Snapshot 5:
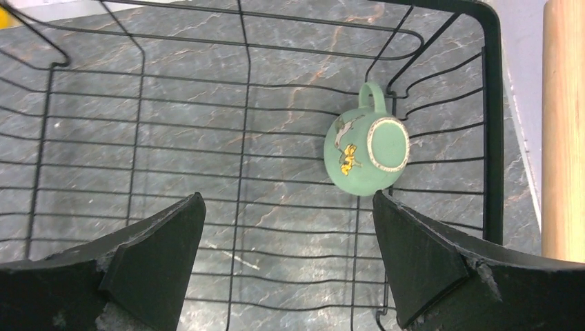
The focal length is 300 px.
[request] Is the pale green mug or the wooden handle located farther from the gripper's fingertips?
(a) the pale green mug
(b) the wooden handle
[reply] (b)
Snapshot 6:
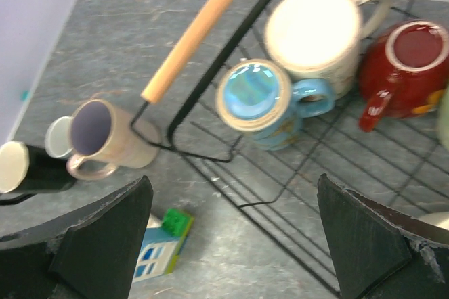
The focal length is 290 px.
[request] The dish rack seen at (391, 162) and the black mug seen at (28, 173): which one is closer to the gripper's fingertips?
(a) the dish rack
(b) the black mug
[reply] (a)
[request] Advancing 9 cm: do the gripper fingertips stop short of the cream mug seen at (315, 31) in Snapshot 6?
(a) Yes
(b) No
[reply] (a)
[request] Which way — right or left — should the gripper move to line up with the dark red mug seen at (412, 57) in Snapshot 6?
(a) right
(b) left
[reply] (a)
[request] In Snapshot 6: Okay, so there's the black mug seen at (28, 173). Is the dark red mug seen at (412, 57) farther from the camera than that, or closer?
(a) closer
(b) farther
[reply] (a)
